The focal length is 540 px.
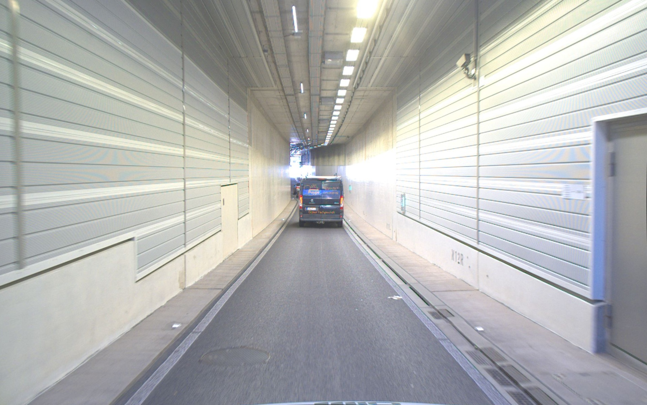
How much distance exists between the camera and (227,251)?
43.0 feet

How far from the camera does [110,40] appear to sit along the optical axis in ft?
18.2

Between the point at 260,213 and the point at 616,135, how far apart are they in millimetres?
16737

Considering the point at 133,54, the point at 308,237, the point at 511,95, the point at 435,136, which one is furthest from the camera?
the point at 308,237

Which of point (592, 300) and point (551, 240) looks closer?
point (592, 300)

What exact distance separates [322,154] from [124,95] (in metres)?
58.1

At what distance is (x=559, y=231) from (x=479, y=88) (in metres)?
3.59

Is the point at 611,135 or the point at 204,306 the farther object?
the point at 204,306

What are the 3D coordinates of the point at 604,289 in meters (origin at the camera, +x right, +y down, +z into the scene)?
(2.74, 0.85, 5.40)

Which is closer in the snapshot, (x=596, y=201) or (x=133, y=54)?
(x=596, y=201)

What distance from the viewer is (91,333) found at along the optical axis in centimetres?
504

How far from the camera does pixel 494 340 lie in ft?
19.7

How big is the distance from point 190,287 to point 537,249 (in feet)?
18.0

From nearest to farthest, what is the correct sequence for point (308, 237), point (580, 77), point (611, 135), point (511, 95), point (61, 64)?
point (61, 64) → point (611, 135) → point (580, 77) → point (511, 95) → point (308, 237)

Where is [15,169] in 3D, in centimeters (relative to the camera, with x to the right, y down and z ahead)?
(-218, -20, 380)

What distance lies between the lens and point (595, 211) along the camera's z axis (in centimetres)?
537

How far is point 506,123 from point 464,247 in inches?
114

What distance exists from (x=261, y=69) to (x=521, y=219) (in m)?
9.48

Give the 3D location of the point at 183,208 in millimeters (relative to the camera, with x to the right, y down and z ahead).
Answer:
(-2312, 147, 8684)

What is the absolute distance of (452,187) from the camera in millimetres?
10846

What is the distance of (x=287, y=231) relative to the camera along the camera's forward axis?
75.0ft

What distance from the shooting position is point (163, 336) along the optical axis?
5936 mm

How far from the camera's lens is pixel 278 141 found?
32.1 meters
